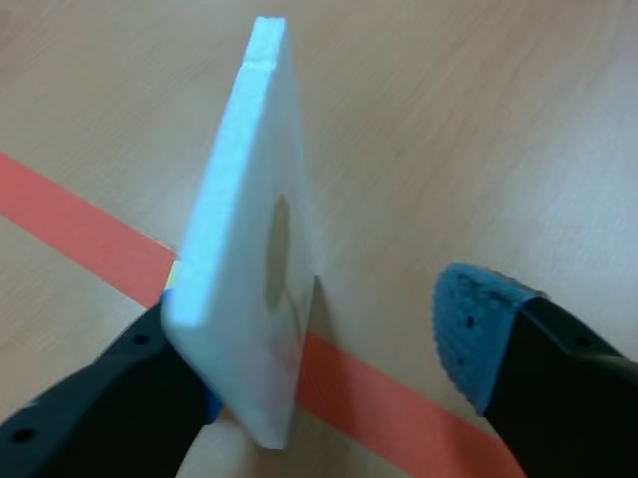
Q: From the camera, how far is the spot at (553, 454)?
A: ~9.6 centimeters
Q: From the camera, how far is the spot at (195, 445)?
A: ~12.6 centimeters
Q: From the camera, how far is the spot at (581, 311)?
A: ~14.7 centimeters
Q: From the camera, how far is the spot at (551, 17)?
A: ~22.9 centimeters
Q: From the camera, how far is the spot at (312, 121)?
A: ~19.3 centimeters
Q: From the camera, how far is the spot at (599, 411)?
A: ~8.3 centimeters
